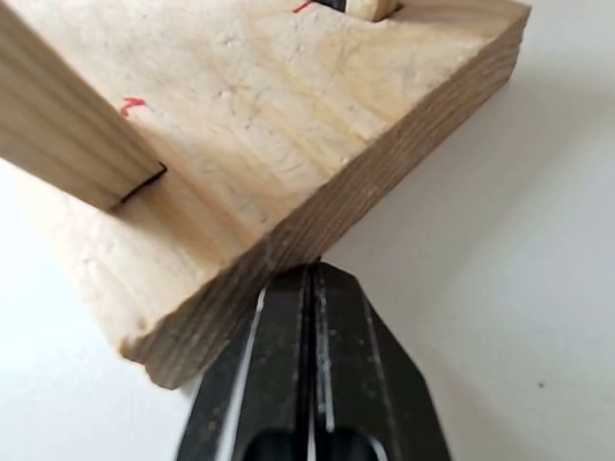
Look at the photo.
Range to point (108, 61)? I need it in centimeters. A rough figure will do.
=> 12 centimeters
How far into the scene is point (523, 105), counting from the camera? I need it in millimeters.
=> 118 millimeters
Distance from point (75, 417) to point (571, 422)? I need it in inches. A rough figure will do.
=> 5 inches
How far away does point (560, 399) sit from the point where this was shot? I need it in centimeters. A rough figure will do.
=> 7 centimeters
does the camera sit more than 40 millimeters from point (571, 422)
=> Yes
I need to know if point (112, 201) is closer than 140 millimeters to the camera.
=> Yes
